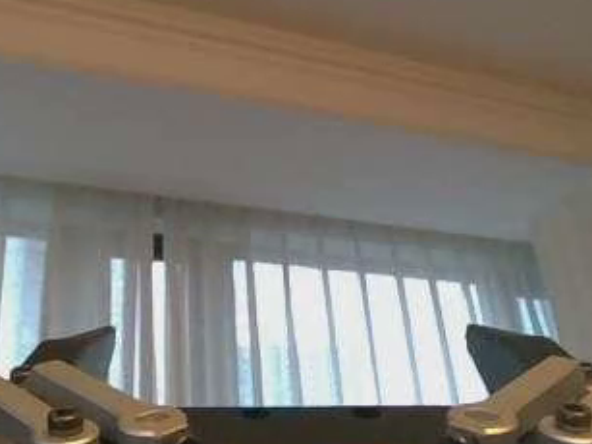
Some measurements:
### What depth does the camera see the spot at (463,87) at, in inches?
Its depth is about 92.5in.

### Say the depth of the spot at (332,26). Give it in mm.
Close to 2103mm.

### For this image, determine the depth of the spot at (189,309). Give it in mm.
Close to 2690mm.

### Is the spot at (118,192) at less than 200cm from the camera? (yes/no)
no

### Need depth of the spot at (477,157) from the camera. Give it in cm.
That's 240.2cm.

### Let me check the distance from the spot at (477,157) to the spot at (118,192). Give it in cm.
It comes to 125.1cm.

